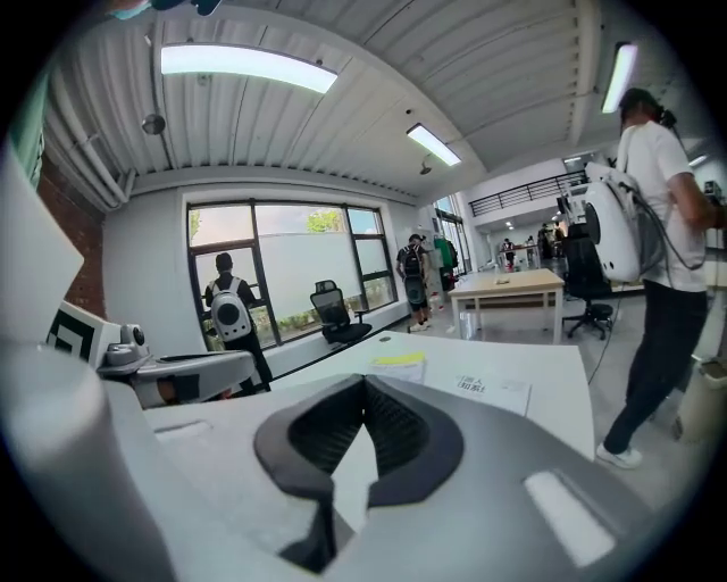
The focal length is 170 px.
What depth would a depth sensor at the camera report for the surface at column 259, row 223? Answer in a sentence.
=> I'd estimate 7.1 ft.
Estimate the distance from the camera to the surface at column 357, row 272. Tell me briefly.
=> About 10.4 ft.
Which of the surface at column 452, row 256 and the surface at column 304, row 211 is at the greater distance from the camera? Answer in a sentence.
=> The surface at column 452, row 256 is more distant.
